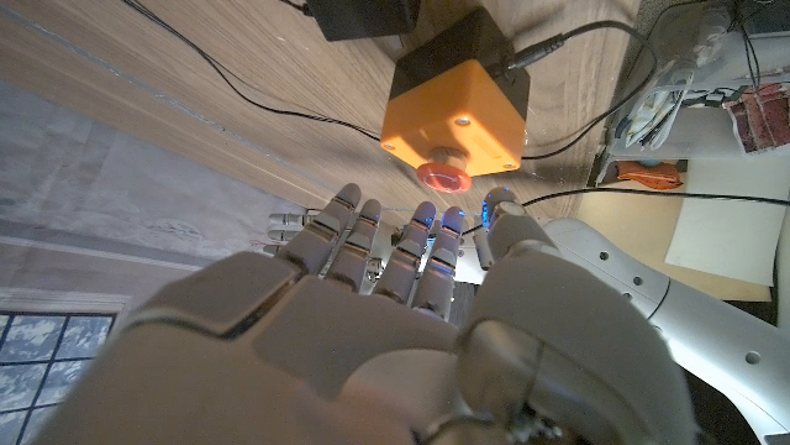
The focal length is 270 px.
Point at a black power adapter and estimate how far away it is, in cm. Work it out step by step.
Pixel: (364, 16)
Endpoints: (316, 21), (416, 21)
Span in the image = 416 - 316 = 100 px
Real span ~ 5.6 cm
Distance from the camera = focal length * real span / span in the image = 270 * 5.6 / 100 = 15.1 cm
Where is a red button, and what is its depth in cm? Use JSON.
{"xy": [444, 176], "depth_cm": 18.6}
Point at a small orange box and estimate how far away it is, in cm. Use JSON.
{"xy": [457, 104], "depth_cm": 15.7}
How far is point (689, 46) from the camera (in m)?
1.103
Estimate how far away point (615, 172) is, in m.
1.806
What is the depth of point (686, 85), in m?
1.109
